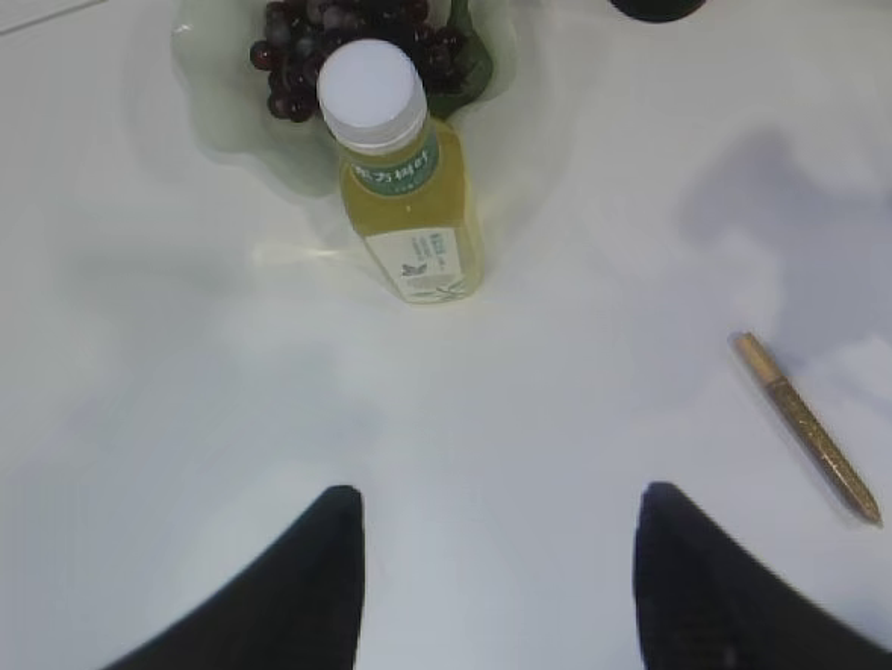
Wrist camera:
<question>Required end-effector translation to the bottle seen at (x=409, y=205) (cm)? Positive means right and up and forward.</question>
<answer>(-3.9, +0.7, +24.0)</answer>
